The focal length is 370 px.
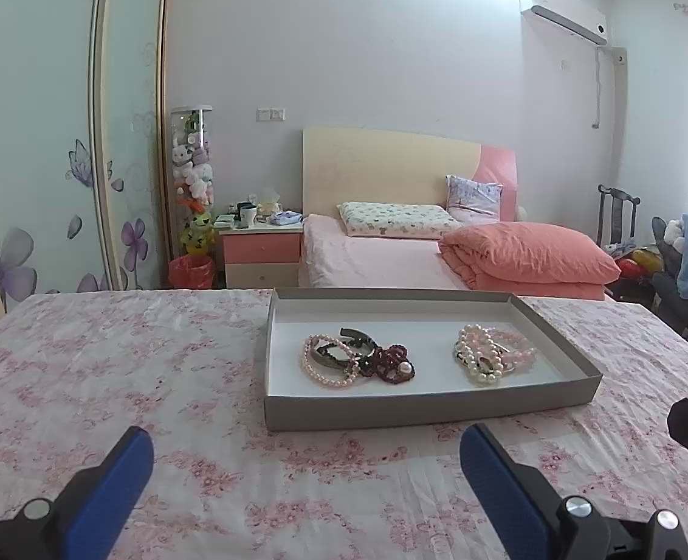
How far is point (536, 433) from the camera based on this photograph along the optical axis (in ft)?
0.909

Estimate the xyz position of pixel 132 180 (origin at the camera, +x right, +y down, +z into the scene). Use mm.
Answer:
(-1078, -553, 1681)

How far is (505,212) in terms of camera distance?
2446 millimetres

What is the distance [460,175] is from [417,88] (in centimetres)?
65.4

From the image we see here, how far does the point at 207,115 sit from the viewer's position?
6.676 ft

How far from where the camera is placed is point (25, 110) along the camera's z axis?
2.502 feet

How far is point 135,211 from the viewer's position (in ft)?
5.684

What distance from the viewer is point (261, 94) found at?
2111 millimetres

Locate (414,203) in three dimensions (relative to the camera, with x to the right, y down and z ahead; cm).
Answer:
(46.6, -50.8, 241.3)

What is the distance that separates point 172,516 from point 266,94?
7.776ft

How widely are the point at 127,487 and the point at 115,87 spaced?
1909mm

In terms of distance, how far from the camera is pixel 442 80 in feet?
7.313

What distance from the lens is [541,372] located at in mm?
366

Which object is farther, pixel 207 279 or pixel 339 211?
pixel 339 211

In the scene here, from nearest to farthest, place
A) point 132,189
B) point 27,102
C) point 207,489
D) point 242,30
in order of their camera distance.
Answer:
point 207,489
point 27,102
point 132,189
point 242,30

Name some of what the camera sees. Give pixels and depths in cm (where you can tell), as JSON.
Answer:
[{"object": "ring", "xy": [492, 353]}, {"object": "nightstand", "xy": [258, 246], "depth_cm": 207.9}, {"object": "dark band", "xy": [358, 337]}, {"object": "shallow grey tray", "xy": [425, 402], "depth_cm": 27.3}, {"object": "bed", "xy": [389, 252], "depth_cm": 175.9}]

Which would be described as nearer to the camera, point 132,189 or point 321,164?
point 132,189

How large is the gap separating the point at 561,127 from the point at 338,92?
1.783 meters
